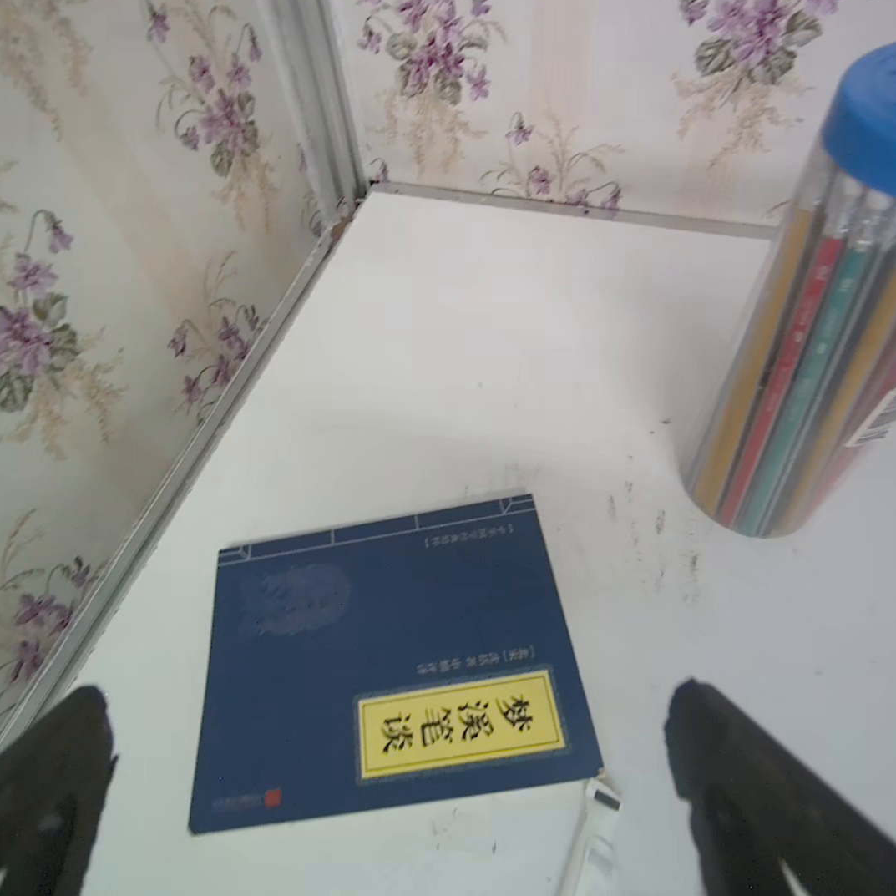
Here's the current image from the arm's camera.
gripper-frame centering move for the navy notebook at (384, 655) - 0.4 in to the left, 5.7 in down
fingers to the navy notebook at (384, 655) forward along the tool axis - 5.2 in
